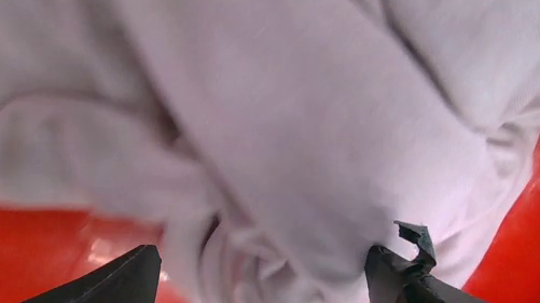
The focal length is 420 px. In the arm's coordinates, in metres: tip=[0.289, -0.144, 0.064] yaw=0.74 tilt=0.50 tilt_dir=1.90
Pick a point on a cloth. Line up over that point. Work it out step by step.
Cloth: pixel (275, 105)
Where the gripper would land: (253, 242)
Error right in the image ≈ 0.008 m
Error up in the image ≈ 0.051 m
Image right, in the arm's axes = (cos(yaw), sin(yaw)) = (cos(0.74), sin(0.74)) = (0.738, 0.674)
Image up, in the arm's axes = (-sin(yaw), cos(yaw)) = (-0.674, 0.738)
Move = error right * image right + error up * image up = 0.008 * (0.738, 0.674) + 0.051 * (-0.674, 0.738) = (-0.028, 0.043) m
New position = tip + move = (0.289, -0.144) + (-0.028, 0.043) = (0.261, -0.101) m
Length of the move = sqrt((-0.028)^2 + 0.043^2) = 0.051 m
Lined up already (within 0.02 m)? 0.051 >= 0.02, so no
